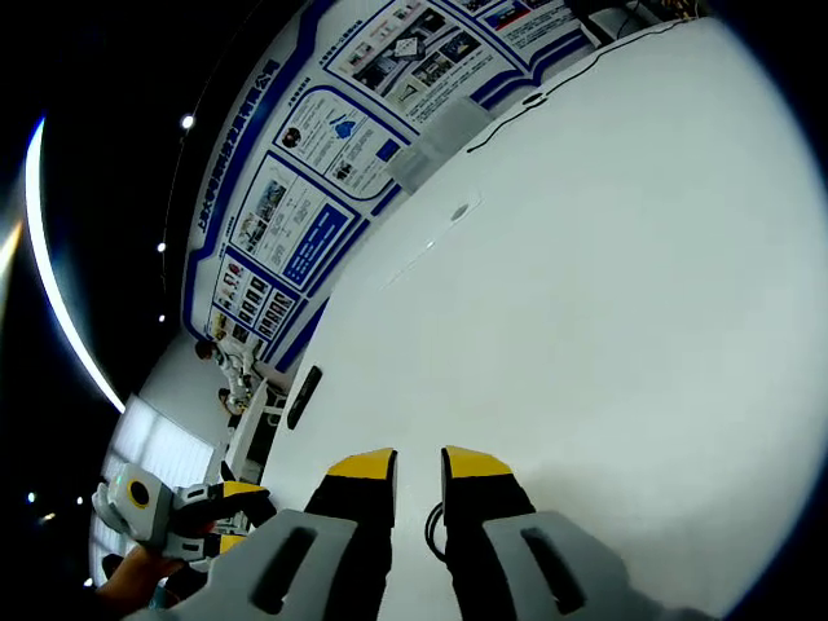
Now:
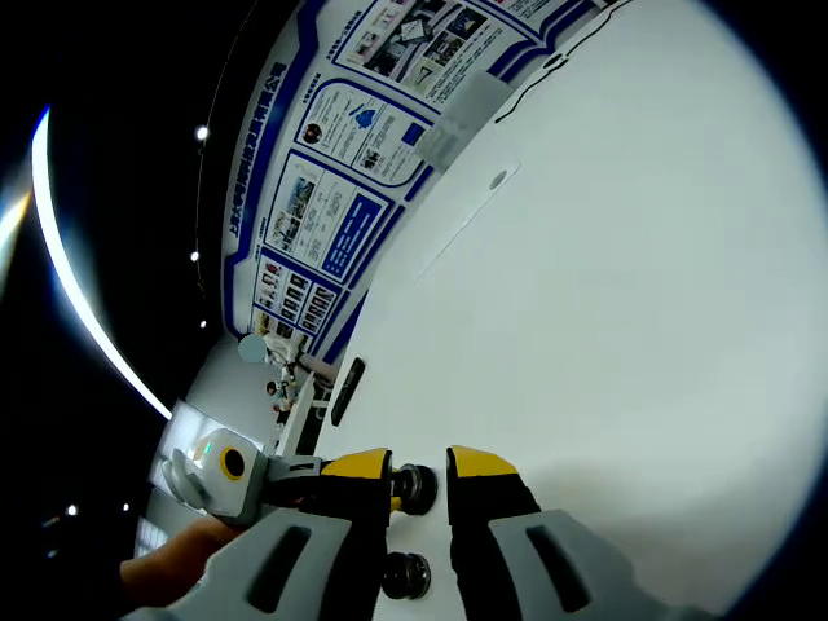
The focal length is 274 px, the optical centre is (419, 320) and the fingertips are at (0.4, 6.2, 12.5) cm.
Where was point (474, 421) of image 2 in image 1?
[438, 425]
